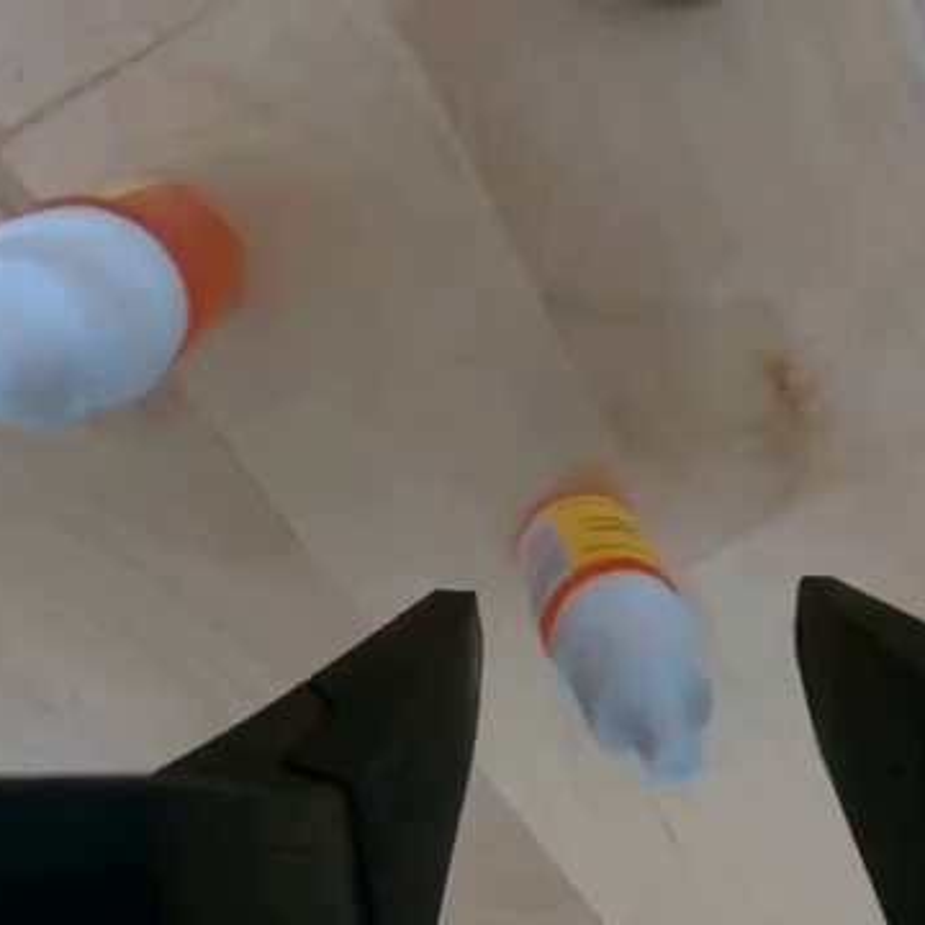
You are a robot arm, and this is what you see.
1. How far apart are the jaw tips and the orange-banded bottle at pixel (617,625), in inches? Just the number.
0.6
